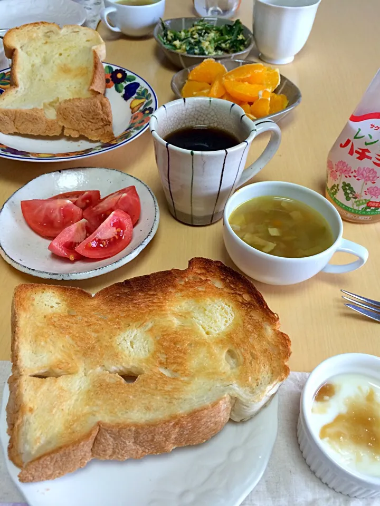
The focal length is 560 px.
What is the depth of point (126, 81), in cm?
58.7
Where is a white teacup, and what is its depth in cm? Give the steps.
Pixel: (282, 264)
Edge pixels: (223, 224), (367, 258)
Span in the image = √((367 − 223)² + (258 − 224)²) = 148 px
Physical span ≈ 10.8 cm
Distance from the camera = focal length × physical span / span in the image = 560 × 10.8 / 148 = 40.9 cm
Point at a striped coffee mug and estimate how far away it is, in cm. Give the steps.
Pixel: (206, 169)
Edge pixels: (180, 221), (229, 101)
Span in the image = √((229 − 180)² + (221 − 101)²) = 130 px
Physical span ≈ 10.4 cm
Distance from the camera = focal length × physical span / span in the image = 560 × 10.4 / 130 = 44.8 cm
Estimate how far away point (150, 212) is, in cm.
45.1
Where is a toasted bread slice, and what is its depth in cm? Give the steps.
Pixel: (148, 344)
Edge pixels: (7, 408), (277, 323)
Span in the image = √((277 − 7)² + (408 − 323)²) = 283 px
Physical span ≈ 18.4 cm
Distance from the camera = focal length × physical span / span in the image = 560 × 18.4 / 283 = 36.4 cm
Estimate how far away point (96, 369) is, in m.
0.358
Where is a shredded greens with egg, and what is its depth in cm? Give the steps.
Pixel: (205, 39)
Edge pixels: (159, 39), (246, 39)
Span in the image = 246 − 159 = 87 px
Physical span ≈ 10.2 cm
Distance from the camera = focal length × physical span / span in the image = 560 × 10.2 / 87 = 65.7 cm
